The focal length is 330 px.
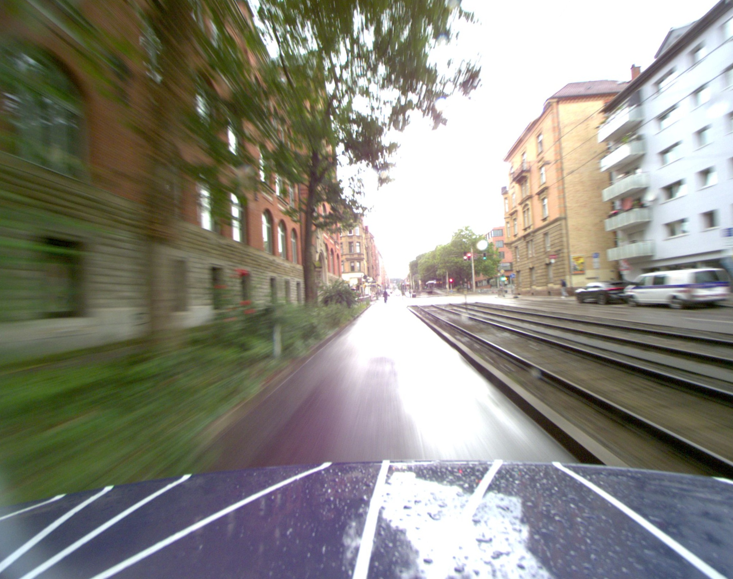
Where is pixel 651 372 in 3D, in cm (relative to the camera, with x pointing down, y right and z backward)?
(211, 731, -800)

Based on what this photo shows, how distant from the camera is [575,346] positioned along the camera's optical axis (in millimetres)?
11999

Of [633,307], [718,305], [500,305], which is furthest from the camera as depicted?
[500,305]

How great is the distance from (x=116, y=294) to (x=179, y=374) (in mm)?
6106

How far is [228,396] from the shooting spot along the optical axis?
625 centimetres

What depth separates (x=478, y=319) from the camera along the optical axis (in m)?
26.3

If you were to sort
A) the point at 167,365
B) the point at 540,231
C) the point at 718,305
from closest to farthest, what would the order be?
the point at 167,365, the point at 718,305, the point at 540,231

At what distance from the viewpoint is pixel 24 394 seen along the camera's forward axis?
245cm

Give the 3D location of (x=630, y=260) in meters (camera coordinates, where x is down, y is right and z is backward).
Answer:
(-2.35, 21.32, -25.46)

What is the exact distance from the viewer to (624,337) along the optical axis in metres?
12.8

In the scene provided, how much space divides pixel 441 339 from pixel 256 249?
11.4m

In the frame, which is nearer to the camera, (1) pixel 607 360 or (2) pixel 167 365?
(2) pixel 167 365

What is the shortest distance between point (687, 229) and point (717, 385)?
72.9ft

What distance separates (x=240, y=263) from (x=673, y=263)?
1154 inches

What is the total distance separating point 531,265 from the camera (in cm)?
4018

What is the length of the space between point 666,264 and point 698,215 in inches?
164

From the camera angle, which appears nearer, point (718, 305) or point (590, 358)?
point (590, 358)

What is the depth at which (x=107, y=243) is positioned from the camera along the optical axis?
9.38 metres

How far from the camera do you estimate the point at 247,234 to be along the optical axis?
60.5 feet

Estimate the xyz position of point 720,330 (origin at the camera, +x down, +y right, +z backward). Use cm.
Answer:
(173, 1497, -1308)

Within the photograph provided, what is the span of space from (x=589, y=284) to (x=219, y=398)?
116ft

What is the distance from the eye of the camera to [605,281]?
31.1m

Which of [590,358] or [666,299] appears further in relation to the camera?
[666,299]
